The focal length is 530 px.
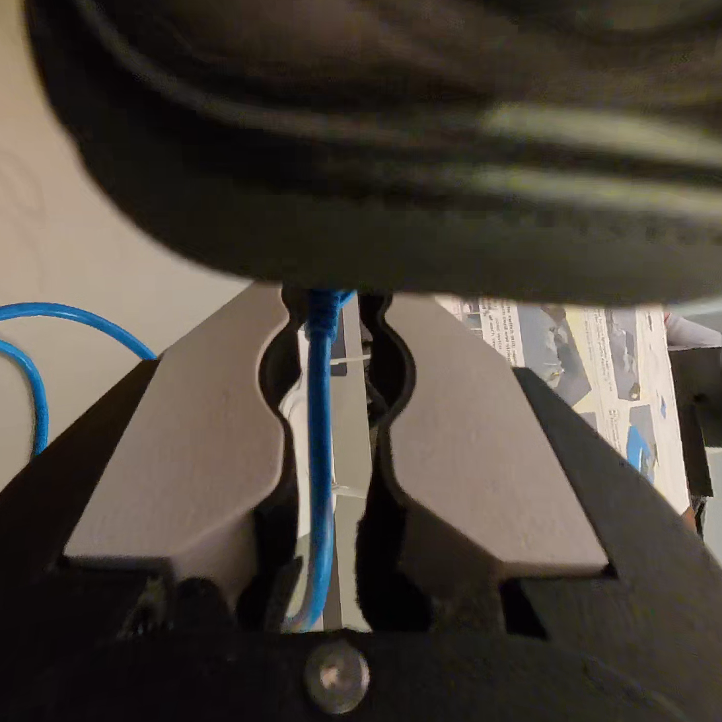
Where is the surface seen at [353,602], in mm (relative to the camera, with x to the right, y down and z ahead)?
(-14, 298, 705)

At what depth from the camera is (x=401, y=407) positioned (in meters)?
0.088

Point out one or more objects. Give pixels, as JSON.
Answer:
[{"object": "blue cord", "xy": [319, 433]}]

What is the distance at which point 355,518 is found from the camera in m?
0.736

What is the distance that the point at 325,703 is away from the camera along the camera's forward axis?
5.5 cm

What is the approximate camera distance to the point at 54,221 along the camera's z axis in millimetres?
338

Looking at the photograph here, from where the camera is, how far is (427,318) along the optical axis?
0.107 meters

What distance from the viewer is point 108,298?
1.235 feet

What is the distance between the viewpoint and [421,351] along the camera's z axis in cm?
9.9

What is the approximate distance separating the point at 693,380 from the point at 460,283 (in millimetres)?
2042

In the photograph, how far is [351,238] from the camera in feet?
0.135

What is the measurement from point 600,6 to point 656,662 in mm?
62

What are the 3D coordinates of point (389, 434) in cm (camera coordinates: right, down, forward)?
(0.4, 1.1, 8.3)
